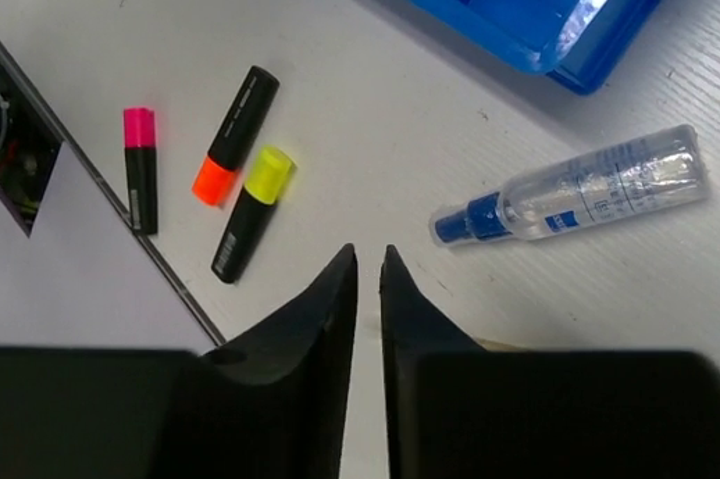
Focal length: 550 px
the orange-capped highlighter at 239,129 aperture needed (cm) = 2.5
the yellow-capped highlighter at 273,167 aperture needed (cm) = 2.5
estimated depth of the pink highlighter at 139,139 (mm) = 441
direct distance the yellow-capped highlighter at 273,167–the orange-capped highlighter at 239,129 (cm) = 4.2
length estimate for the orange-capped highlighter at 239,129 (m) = 0.107
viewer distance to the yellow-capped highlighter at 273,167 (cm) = 36.2
